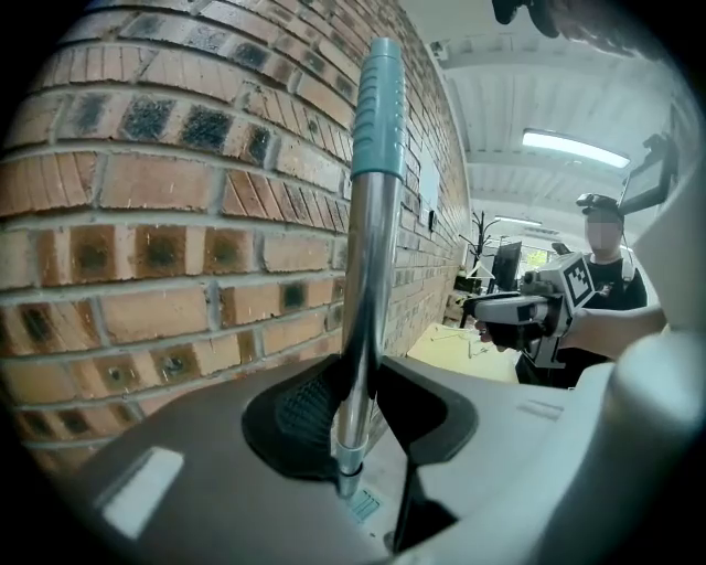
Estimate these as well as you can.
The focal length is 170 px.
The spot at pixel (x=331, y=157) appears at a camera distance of 22.6 centimetres.
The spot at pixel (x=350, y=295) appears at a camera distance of 8.8 centimetres.
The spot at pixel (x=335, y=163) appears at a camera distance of 23.7 centimetres.
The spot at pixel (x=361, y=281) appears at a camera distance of 8.6 centimetres.
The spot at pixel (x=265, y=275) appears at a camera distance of 19.1 centimetres.
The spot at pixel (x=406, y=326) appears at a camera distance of 70.9 centimetres.
